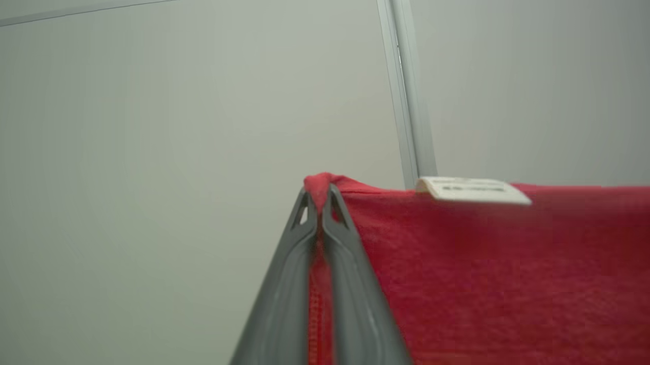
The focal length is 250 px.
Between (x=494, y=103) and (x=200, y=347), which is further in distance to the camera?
(x=494, y=103)

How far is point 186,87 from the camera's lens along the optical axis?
506 mm

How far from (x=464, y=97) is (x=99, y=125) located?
2.538 feet

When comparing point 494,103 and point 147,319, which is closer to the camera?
point 147,319

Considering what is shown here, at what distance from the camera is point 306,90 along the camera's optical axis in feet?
1.789

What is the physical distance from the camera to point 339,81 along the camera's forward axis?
0.554 meters

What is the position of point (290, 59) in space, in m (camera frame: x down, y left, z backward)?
(-0.253, 0.078, -0.546)

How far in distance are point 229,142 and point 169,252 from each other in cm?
24.7

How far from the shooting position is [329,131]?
0.540m

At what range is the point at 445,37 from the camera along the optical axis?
575 mm

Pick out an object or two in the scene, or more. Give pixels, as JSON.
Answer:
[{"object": "white label", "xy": [472, 190]}, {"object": "red fabric", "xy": [482, 279]}]

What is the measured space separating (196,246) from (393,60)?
581mm

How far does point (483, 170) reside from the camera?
547mm

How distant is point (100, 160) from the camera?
0.477 metres

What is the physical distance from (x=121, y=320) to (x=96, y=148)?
0.339 metres

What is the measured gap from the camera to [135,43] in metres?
0.496

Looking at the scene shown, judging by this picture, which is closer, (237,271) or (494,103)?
(237,271)

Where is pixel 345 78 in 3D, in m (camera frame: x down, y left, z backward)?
(-0.214, -0.043, -0.556)
